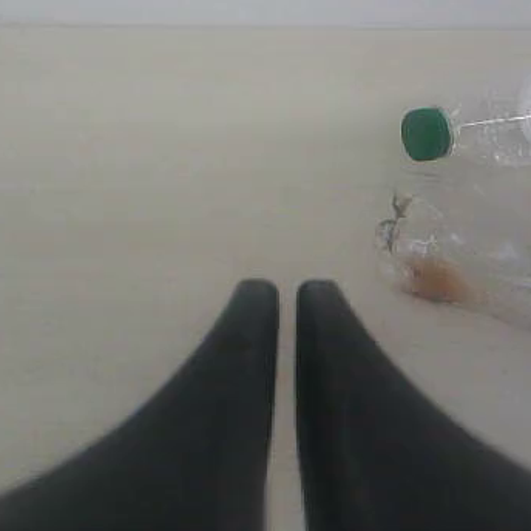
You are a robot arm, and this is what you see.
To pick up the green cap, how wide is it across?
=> 2.9 cm.
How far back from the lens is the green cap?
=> 46.7 cm.
